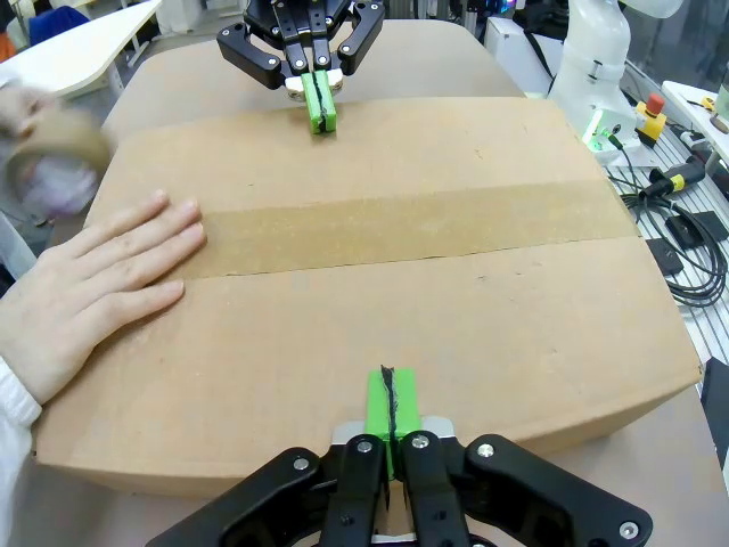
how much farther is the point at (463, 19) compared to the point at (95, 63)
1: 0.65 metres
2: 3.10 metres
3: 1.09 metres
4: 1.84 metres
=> 3
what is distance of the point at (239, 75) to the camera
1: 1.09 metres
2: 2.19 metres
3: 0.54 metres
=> 3
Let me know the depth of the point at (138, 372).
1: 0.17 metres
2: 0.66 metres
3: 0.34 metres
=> 1
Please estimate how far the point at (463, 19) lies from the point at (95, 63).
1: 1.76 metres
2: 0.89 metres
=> 1
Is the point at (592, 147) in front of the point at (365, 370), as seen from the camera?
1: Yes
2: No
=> 2
